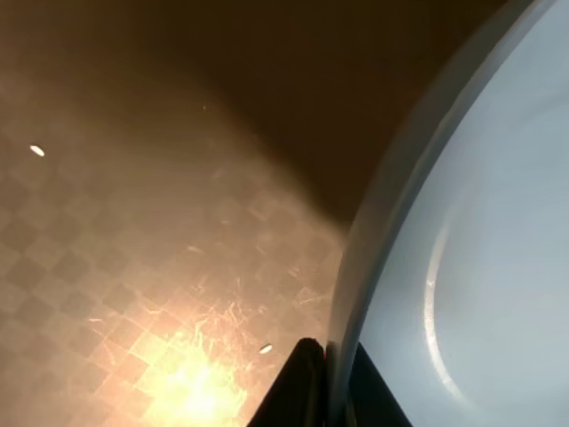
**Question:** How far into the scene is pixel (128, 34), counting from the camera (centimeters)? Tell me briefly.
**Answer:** The camera is 19.6 centimetres from pixel (128, 34).

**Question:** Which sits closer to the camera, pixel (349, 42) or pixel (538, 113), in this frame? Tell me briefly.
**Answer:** Pixel (538, 113) is closest.

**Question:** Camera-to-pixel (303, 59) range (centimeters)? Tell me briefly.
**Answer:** Around 21.4 centimetres.

